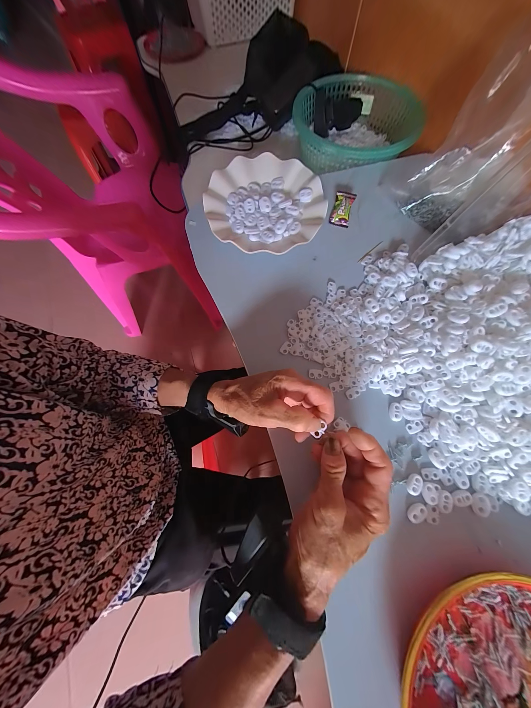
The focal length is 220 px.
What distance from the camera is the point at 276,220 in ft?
1.116

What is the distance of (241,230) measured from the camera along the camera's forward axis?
0.335m

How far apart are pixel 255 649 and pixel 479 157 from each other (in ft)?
1.924

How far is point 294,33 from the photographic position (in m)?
0.441

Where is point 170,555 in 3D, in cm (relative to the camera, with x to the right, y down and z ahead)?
(-14.5, 30.6, 34.1)

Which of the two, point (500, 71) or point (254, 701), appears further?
point (500, 71)

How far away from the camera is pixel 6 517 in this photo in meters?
0.165

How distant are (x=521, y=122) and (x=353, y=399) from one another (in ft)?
1.300

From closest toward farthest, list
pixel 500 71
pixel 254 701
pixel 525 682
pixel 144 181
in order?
pixel 254 701
pixel 525 682
pixel 500 71
pixel 144 181

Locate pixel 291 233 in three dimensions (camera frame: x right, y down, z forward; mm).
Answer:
(39, -182, 337)

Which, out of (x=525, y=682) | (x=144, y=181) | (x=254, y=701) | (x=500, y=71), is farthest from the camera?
(x=144, y=181)

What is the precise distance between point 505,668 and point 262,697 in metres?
0.226

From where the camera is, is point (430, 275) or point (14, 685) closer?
point (14, 685)

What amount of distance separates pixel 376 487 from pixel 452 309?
0.777 feet

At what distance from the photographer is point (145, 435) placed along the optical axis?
1.190ft

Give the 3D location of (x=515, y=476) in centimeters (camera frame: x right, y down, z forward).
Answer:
(27.3, 13.4, 24.4)

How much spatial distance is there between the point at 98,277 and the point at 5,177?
12.27 inches

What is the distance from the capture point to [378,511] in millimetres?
188

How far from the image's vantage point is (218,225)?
333 mm

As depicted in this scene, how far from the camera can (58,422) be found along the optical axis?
22.9 cm

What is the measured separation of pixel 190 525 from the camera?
37.3 cm

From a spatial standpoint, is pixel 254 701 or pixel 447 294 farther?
pixel 447 294

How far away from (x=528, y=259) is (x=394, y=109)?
412mm
